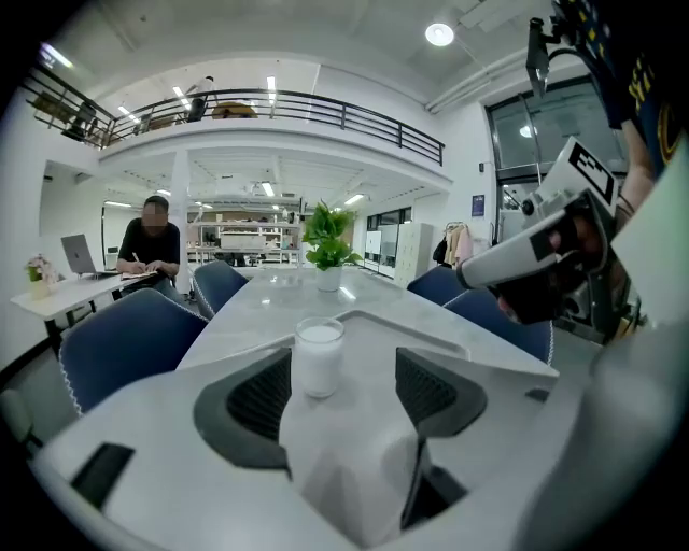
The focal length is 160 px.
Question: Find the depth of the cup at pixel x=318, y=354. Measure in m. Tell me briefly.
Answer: 0.15 m or so.

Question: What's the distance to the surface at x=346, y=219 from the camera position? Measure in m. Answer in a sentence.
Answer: It's 0.53 m away.

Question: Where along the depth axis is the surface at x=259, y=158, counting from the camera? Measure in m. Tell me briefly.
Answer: 2.73 m, roughly.

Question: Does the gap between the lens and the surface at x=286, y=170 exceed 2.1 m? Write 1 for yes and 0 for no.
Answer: 1

